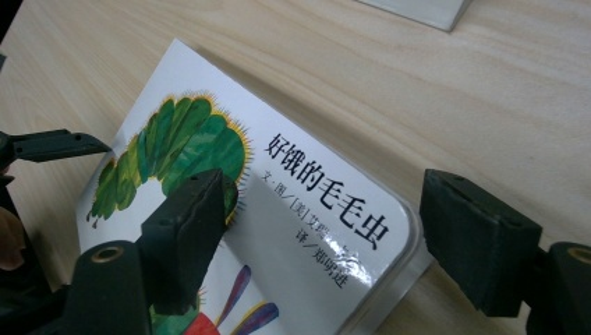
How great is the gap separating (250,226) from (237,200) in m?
0.015

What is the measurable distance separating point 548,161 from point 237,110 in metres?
0.123

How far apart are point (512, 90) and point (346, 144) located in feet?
0.216

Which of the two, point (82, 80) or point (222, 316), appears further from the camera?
point (82, 80)

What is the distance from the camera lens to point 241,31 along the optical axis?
0.180m

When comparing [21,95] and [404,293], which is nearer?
[404,293]

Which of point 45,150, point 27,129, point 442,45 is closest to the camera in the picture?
point 442,45

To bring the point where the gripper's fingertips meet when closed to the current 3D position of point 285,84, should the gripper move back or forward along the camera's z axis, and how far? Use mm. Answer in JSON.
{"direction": "forward", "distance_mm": 46}

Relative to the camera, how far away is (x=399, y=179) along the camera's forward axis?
0.124m

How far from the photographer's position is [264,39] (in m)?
0.171

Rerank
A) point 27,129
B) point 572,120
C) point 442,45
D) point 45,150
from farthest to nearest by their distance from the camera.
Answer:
point 27,129 → point 45,150 → point 442,45 → point 572,120

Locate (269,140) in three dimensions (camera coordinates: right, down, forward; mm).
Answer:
(-10, -11, 120)

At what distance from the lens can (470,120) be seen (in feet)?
0.382

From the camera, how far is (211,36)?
19.1 cm

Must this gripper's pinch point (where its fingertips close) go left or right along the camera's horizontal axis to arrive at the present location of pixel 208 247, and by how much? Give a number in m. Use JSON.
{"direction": "left", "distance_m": 0.034}

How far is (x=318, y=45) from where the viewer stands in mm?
154

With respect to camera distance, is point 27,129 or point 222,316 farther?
point 27,129

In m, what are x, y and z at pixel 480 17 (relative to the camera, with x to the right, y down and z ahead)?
(0.075, -0.061, 0.122)

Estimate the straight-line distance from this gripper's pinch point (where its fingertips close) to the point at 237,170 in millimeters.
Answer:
39

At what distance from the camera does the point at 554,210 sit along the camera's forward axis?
10.0cm

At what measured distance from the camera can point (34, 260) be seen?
23.6 cm

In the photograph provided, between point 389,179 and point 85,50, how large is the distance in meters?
0.278

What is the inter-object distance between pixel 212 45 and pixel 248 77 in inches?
1.60

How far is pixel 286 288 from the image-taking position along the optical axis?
0.105 metres

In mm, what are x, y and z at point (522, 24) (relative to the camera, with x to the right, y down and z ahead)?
(87, -54, 115)

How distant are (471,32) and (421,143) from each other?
4.9 cm

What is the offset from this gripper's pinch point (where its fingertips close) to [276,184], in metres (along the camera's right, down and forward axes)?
(-0.016, 0.000, 0.001)
